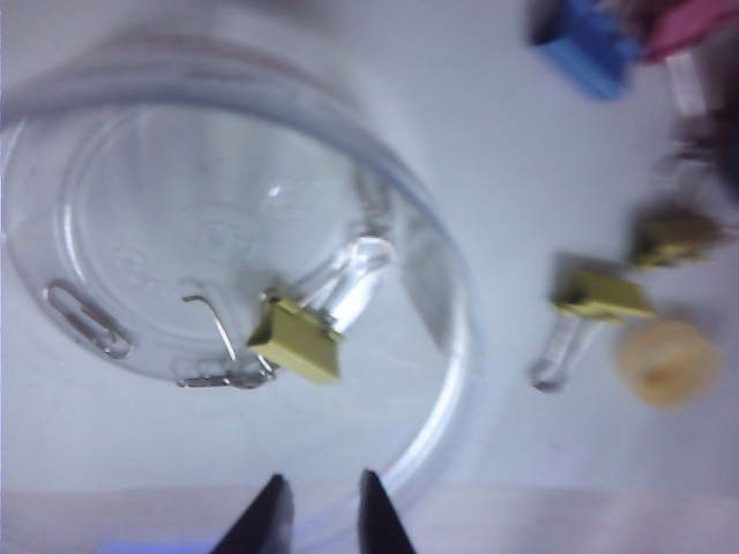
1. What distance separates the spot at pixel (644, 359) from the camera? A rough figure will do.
192 mm
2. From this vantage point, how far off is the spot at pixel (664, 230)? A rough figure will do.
164 mm
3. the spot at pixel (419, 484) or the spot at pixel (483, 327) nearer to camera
the spot at pixel (483, 327)
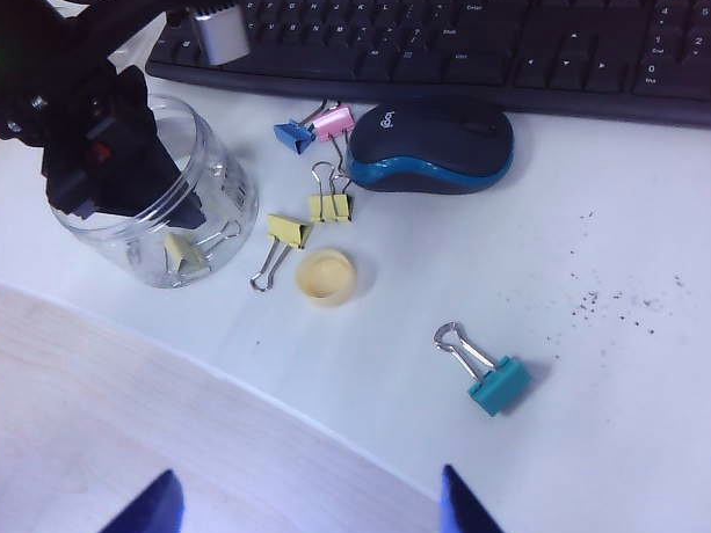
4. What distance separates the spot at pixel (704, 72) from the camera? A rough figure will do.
269 mm
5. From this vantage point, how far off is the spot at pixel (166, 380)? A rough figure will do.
376 mm
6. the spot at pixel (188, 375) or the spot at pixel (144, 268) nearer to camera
the spot at pixel (144, 268)
